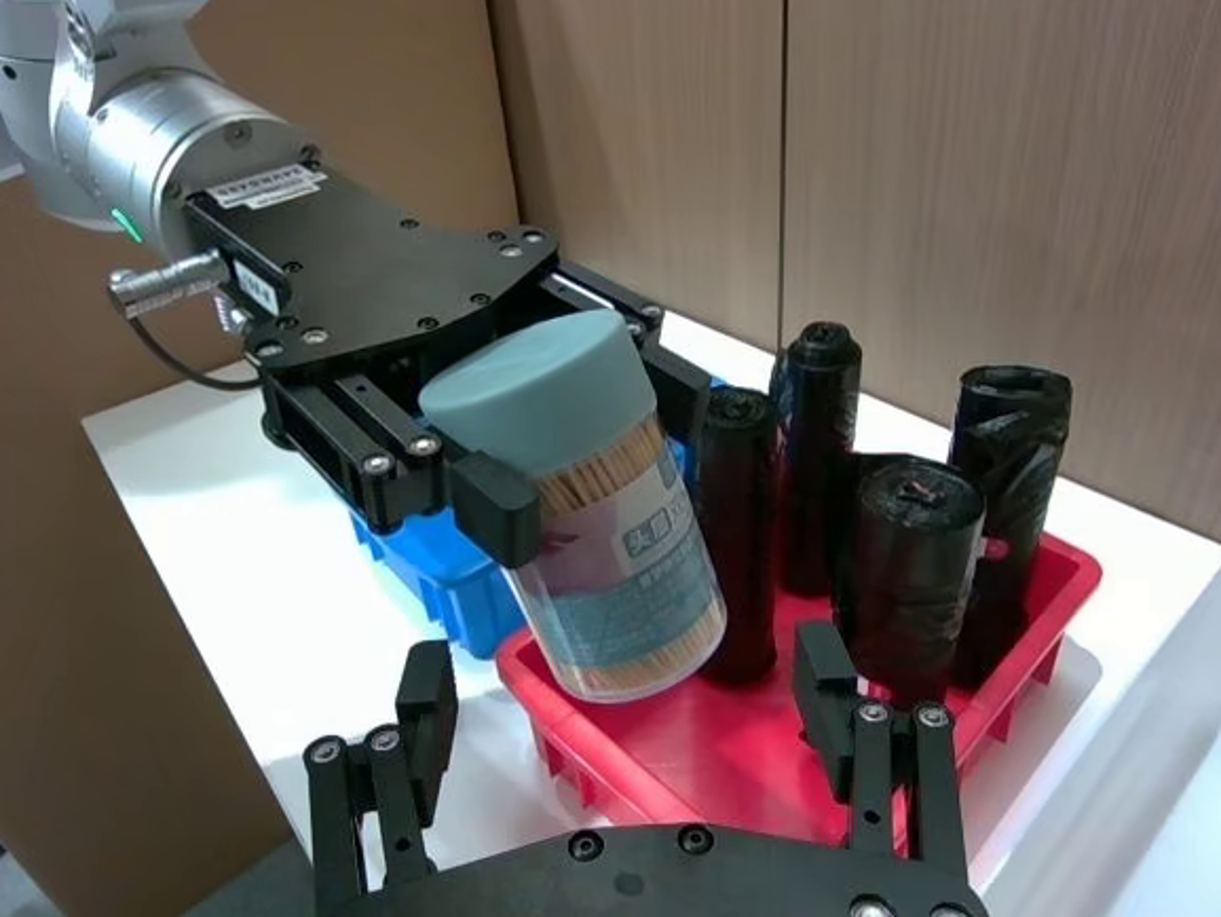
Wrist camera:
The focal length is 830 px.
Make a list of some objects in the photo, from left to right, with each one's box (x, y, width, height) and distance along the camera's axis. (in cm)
blue plastic basket: [351, 509, 175, 150]; 43.2 cm
red plastic tray: [496, 535, 605, 308]; 40.1 cm
black wrapped bottle: [693, 387, 82, 298]; 34.9 cm
black wrapped bottle: [769, 321, 93, 277]; 41.0 cm
black wrapped bottle: [839, 456, 145, 252]; 30.0 cm
black wrapped bottle: [948, 366, 123, 323]; 34.3 cm

